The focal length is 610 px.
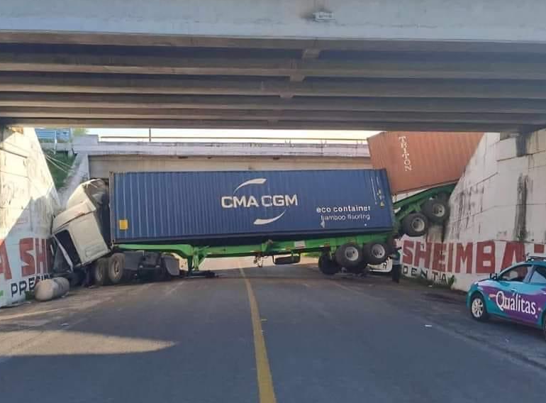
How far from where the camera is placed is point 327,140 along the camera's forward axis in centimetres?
3339

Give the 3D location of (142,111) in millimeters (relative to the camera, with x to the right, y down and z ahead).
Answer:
(-3359, -2320, 15414)

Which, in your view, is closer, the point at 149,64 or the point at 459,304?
the point at 149,64

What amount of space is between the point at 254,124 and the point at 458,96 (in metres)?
5.86

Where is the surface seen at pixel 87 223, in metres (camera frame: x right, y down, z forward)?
(-6.70, 0.78, 21.65)

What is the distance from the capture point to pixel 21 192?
18.1 metres

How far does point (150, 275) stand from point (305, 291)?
7987 millimetres

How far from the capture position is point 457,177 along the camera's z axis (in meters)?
24.8

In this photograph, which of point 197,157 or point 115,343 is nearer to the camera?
point 115,343

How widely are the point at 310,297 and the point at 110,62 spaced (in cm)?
866

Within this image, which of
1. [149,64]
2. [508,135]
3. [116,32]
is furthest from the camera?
[508,135]

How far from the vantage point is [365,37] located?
9.62 metres

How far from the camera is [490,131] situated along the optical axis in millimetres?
18850

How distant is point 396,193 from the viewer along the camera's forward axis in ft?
86.7

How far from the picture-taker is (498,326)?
472 inches

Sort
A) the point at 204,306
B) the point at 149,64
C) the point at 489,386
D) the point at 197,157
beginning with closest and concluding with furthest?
1. the point at 489,386
2. the point at 149,64
3. the point at 204,306
4. the point at 197,157

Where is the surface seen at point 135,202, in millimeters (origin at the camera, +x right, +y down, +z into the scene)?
(-5085, 38, 22258)

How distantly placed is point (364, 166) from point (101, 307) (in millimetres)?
21716

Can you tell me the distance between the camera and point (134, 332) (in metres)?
10.5

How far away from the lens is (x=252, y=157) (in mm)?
31486

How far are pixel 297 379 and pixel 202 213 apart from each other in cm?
1616

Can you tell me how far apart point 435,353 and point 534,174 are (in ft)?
34.3

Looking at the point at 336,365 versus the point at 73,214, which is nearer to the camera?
the point at 336,365
